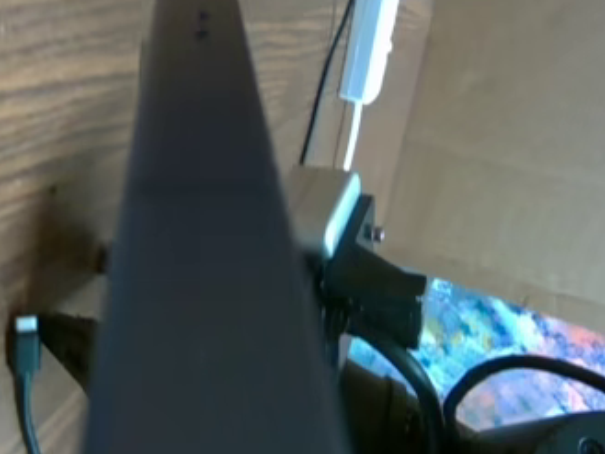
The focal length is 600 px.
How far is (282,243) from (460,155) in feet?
3.028

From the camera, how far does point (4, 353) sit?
8.86 inches

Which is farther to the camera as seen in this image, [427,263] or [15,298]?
[427,263]

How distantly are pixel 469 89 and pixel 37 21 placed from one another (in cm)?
80.2

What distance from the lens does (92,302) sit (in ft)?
0.896

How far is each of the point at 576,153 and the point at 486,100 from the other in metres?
0.139

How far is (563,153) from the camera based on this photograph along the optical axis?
0.895m

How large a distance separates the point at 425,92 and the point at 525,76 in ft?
0.441

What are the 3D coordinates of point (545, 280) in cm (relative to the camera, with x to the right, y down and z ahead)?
(35.6, 7.8, 97.1)

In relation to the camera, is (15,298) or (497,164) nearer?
(15,298)

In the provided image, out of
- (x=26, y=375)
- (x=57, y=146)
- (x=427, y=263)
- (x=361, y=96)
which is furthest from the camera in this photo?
(x=427, y=263)

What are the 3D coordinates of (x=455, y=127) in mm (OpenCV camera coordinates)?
(223, -150, 934)

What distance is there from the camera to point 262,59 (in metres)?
0.371

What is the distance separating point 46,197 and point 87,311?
0.237ft

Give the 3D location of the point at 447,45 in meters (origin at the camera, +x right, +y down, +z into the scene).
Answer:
(0.207, -0.265, 0.897)

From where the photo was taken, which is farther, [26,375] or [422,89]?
[422,89]

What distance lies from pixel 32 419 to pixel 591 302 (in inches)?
34.85

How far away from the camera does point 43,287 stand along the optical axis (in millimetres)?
234

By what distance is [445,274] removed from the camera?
1.027 meters

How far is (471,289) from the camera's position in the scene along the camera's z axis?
3.347ft

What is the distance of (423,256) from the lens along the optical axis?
3.371 ft

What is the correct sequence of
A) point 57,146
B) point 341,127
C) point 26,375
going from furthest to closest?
point 341,127, point 26,375, point 57,146

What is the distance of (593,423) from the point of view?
182 mm
